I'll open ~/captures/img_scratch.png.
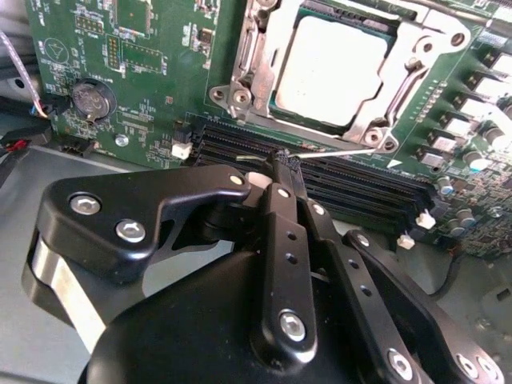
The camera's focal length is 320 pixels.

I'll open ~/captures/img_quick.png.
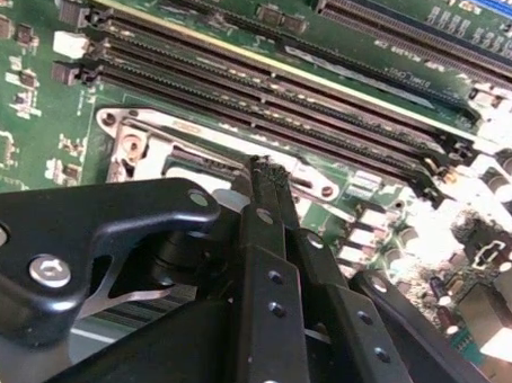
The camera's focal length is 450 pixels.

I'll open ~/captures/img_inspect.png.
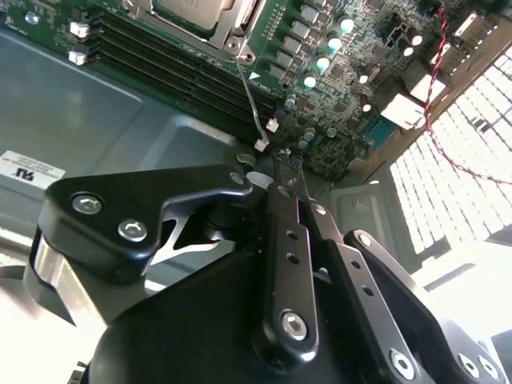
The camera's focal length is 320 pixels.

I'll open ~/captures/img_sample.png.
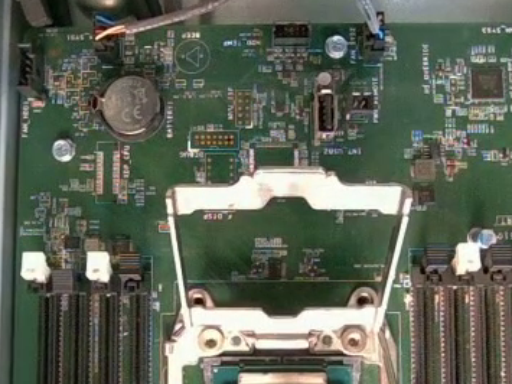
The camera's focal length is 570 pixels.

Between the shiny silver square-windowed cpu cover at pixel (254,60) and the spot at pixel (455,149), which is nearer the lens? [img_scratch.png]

The shiny silver square-windowed cpu cover at pixel (254,60).

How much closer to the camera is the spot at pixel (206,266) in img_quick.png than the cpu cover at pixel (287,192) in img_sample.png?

3.0 centimetres.

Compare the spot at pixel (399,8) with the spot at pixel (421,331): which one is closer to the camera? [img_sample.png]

The spot at pixel (421,331).

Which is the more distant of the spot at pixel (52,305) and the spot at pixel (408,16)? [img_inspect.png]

The spot at pixel (408,16).

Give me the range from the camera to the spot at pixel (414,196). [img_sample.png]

19.4 centimetres.

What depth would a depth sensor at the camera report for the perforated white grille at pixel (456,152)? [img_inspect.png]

16.6 centimetres.

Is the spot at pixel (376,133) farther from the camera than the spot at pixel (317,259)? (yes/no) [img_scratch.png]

Yes.

